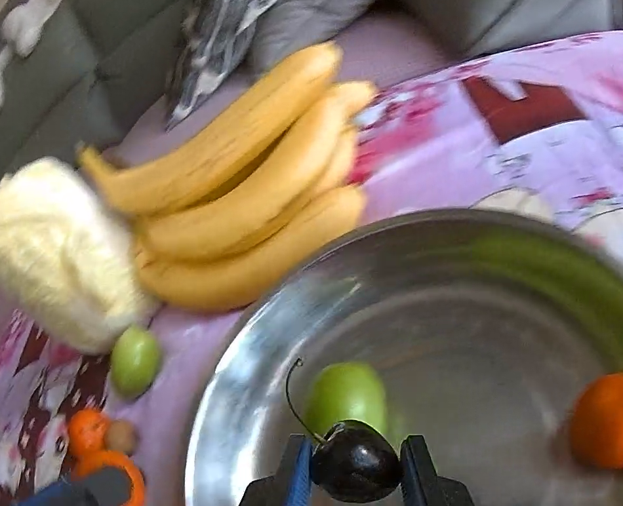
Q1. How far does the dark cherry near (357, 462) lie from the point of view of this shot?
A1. About 4.0 inches

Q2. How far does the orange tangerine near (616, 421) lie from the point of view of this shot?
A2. About 4.0 inches

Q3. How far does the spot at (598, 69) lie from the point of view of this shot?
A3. About 10.4 inches

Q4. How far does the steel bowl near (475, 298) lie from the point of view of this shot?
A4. About 7.5 inches

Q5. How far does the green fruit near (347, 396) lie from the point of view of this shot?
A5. About 6.1 inches

